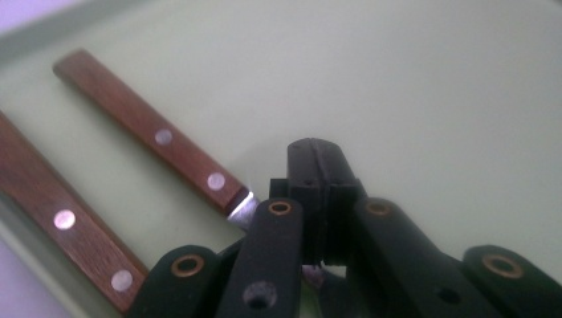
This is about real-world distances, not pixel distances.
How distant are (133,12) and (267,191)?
11.8 cm

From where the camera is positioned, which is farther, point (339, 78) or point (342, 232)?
point (339, 78)

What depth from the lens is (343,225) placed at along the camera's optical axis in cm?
8.2

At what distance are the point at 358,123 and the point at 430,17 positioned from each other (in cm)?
12.0

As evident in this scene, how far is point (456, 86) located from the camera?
0.587 feet

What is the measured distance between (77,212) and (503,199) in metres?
0.190

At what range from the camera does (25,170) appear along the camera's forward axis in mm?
95

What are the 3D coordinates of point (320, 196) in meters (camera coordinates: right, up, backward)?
(0.011, -0.011, -0.081)

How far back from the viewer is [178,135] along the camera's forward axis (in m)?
0.115

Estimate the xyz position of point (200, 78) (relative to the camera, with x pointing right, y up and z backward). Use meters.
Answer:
(-0.039, 0.039, -0.141)

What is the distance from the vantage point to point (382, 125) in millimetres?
153

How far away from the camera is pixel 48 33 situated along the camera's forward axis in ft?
0.420

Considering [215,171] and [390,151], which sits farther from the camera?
[390,151]

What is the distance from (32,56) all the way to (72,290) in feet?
0.336

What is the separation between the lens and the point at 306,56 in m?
0.163

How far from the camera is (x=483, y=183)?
0.150 meters

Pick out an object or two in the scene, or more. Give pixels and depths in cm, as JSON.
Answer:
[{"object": "fork handle", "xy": [155, 135], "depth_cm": 11.3}, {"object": "knife handle", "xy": [66, 223], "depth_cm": 9.1}]

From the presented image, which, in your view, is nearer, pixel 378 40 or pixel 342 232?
pixel 342 232
